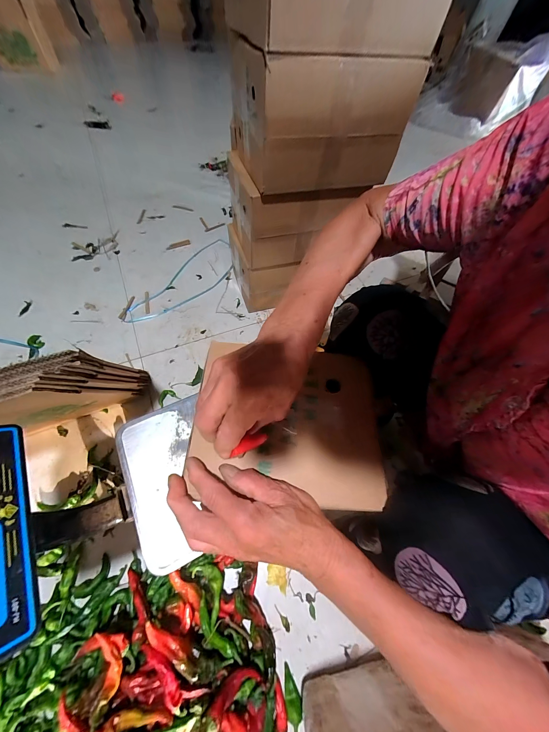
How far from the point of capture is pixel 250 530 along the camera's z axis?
0.684 feet

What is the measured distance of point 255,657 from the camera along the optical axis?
0.453 meters

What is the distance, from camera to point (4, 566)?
0.272 meters

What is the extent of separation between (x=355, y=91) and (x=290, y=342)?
1.755ft

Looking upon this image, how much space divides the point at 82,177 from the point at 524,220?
162.0cm

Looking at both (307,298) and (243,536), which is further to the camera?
(307,298)

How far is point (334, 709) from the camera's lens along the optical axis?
38.0 cm

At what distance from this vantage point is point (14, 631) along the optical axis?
0.822ft

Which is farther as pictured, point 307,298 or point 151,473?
point 151,473

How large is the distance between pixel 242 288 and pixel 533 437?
787 mm

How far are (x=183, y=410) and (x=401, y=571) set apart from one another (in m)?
0.495

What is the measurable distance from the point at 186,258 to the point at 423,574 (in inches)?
44.19

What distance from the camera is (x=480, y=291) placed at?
21.8 cm

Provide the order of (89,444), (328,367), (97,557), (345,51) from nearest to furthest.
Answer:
1. (328,367)
2. (345,51)
3. (97,557)
4. (89,444)

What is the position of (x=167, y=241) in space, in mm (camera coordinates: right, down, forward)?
(-438, -509, 1036)

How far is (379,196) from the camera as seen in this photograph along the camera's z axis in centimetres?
28.4

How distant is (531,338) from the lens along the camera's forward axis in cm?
21.5

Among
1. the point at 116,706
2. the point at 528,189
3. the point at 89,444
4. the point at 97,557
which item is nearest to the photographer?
the point at 528,189

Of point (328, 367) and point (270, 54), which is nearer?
point (328, 367)

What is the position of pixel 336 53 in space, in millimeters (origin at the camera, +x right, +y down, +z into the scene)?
(104, -529, 428)

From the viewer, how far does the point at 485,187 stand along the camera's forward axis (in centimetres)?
20.3

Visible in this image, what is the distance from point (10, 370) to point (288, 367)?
0.358m

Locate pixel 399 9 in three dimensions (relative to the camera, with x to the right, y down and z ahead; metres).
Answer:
(0.210, -0.600, 0.425)
